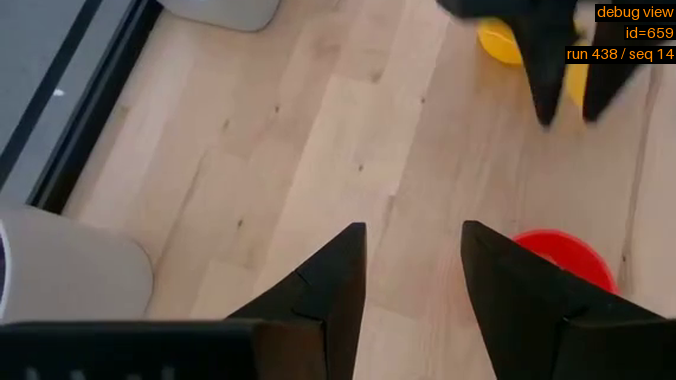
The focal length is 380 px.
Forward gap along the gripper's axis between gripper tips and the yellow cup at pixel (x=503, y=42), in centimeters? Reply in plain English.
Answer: The along-axis distance from the fingertips to the yellow cup at pixel (x=503, y=42) works out to 25.4 centimetres.
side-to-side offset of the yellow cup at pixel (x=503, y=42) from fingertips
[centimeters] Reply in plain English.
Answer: To be in line with the yellow cup at pixel (x=503, y=42), the fingertips should slide 9.5 centimetres right.
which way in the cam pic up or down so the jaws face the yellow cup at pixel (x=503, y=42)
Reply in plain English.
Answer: Pointing the TCP at the yellow cup at pixel (x=503, y=42) means moving it in the image up.
